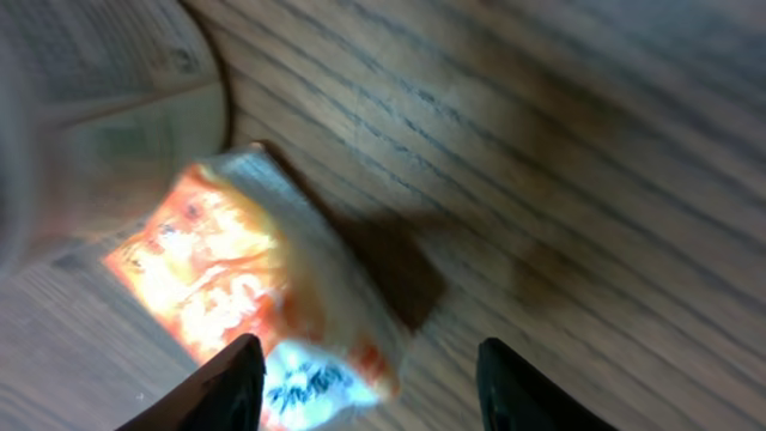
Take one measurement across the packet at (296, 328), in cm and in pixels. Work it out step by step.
True span ≈ 7.4 cm
Opposite edges: (171, 193), (367, 406)
Span in the image = √((367 − 171)² + (406 − 193)²) = 289 px
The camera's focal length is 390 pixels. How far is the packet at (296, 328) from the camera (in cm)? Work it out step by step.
Distance from the camera = focal length × true span / span in the image = 390 × 7.4 / 289 = 10.0 cm
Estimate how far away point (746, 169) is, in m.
0.09
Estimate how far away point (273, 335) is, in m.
0.10
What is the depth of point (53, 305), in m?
0.16
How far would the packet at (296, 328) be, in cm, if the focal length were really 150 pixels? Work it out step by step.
Distance from the camera = focal length × true span / span in the image = 150 × 7.4 / 289 = 3.8 cm
